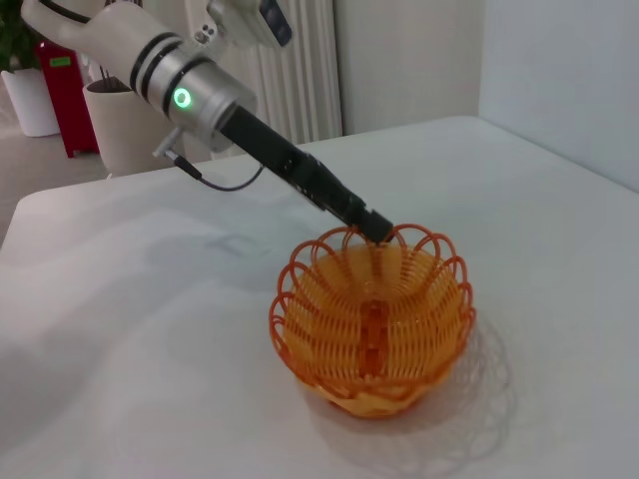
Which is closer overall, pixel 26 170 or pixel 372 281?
pixel 372 281

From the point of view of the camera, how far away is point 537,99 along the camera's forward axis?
70.0 cm

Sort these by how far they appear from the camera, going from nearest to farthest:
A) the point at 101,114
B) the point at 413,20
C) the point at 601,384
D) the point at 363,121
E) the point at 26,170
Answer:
the point at 601,384 → the point at 413,20 → the point at 363,121 → the point at 101,114 → the point at 26,170

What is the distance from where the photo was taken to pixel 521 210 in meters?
0.565

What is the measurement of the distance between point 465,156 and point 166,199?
343mm

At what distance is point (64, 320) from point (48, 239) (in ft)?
0.537

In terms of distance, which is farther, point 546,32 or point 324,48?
point 324,48

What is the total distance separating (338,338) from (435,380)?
0.098 m

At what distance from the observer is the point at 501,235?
1.720 feet

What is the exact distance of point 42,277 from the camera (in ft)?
1.723

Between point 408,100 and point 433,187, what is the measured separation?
75.6 cm

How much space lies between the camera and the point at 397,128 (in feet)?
2.680

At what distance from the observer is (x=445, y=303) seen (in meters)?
0.395

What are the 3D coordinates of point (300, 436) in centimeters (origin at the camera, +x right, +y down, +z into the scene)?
(-1.4, 10.9, 33.8)

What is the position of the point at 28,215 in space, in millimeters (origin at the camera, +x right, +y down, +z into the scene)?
(-318, -28, 654)

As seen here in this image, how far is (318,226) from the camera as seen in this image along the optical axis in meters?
0.570

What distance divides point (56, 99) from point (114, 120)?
84.5 cm

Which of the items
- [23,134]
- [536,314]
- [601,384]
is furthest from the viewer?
[23,134]

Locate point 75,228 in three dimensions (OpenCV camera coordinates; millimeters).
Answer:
(-251, -13, 612)

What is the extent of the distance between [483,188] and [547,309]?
218mm

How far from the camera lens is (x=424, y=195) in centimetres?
61.3

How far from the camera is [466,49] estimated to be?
1.048 m

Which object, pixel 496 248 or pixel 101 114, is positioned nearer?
pixel 496 248
